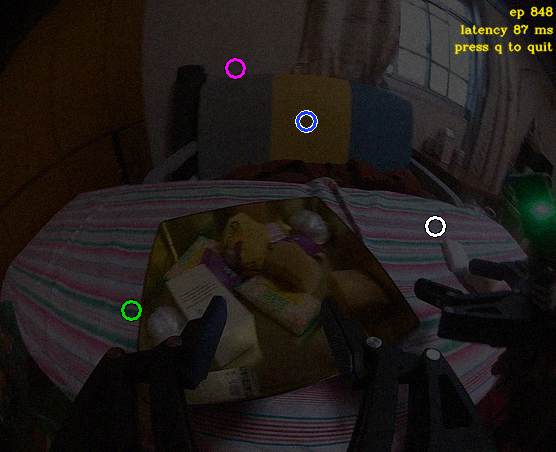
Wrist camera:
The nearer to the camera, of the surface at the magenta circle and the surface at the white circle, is the surface at the white circle.
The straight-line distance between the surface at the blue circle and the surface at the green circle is 97.1 cm.
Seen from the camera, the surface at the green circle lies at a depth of 23.7 cm.
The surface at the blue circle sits 86.8 cm from the camera.
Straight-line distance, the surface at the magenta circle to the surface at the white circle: 123.0 cm.
